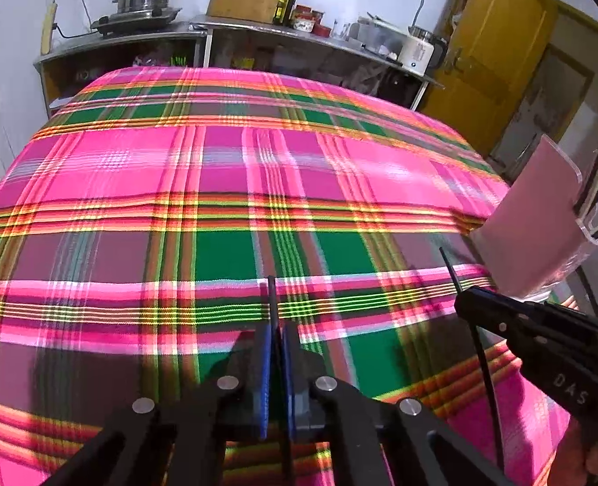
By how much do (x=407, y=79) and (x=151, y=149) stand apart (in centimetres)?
152.2

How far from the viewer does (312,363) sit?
91mm

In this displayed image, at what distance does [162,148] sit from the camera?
200 mm

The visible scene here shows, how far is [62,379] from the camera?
0.080 metres

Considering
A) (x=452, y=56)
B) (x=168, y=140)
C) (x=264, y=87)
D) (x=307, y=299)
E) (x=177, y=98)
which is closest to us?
(x=307, y=299)

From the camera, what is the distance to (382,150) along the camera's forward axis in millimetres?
298

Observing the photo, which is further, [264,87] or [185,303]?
[264,87]

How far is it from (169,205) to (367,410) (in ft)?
0.531

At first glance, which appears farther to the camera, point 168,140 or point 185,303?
point 168,140

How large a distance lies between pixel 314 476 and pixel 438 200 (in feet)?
0.900

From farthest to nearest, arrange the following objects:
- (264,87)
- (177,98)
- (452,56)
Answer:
(452,56), (264,87), (177,98)

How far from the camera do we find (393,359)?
141 mm

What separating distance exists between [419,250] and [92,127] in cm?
33.1

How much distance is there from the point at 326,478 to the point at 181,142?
259 millimetres

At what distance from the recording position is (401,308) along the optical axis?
0.539 ft

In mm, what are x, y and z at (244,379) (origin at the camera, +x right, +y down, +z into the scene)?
(-17, 44, 80)

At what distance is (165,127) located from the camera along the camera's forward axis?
22.2 centimetres

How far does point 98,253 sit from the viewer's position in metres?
0.127

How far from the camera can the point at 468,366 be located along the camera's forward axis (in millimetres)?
149

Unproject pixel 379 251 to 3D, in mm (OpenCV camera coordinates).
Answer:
(58, 5, 191)

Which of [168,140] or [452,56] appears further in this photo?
[452,56]

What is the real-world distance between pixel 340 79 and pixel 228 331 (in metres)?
1.551

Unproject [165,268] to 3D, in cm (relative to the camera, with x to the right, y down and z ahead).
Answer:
(-7.3, 1.3, 13.6)
